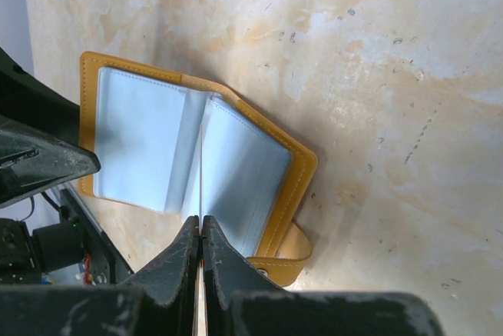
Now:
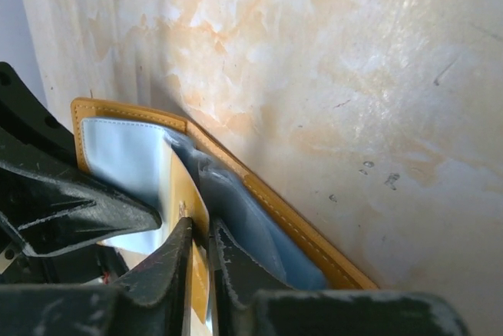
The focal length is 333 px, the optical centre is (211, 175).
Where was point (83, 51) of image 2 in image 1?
[90, 44]
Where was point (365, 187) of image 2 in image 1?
[281, 49]
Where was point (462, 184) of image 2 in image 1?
[319, 23]
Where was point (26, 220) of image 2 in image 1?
moved
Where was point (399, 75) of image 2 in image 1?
out of view
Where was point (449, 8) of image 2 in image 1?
out of view
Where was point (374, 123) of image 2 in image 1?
[282, 10]
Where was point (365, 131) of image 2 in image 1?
[279, 17]
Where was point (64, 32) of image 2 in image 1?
[73, 35]
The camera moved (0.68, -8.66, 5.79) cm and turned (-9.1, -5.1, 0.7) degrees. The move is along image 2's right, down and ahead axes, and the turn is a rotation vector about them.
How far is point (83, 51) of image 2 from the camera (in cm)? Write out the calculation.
In image 1: (90, 44)
Lens distortion: small
With the camera's turn undone = (90, 44) rotated by (9.1, 5.1, -0.7) degrees = (113, -15)
Parallax in y = -15 - 51 = -66 px
Pixels from centre = -15 - 175 = -190 px
Depth = (focal length * move down - pixels from centre * move ahead) / parallax = (333 * (-8.66) - (-190) * 5.79) / (-66) = (-2883.78 - (-1100.1)) / (-66) = -1783.68 / (-66) = 27.0 cm
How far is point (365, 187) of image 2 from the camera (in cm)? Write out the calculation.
In image 1: (281, 49)
Lens distortion: small
With the camera's turn undone = (281, 49) rotated by (9.1, 5.1, -0.7) degrees = (318, -21)
Parallax in y = -21 - 187 = -208 px
Pixels from centre = -21 - 175 = -196 px
Depth = (focal length * move down - pixels from centre * move ahead) / parallax = (333 * (-8.66) - (-196) * 5.79) / (-208) = (-2883.78 - (-1134.84)) / (-208) = -1748.94 / (-208) = 8.4 cm
